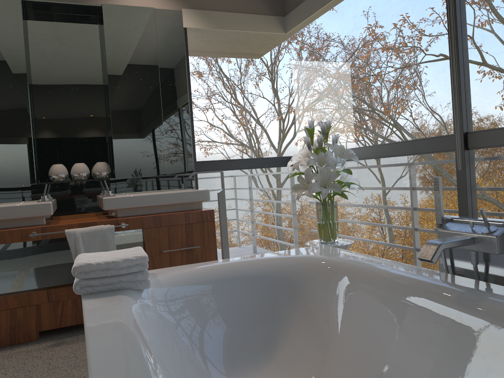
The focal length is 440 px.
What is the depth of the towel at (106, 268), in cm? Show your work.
Endpoints: (71, 273), (148, 266)
Actual size ~ 34.0 cm
Size in pixels = sqrt((148 - 71)**2 + (273 - 266)**2) = 77 px
Distance = focal length * actual size / size in pixels = 440 * 34.0 / 77 = 194.3 cm
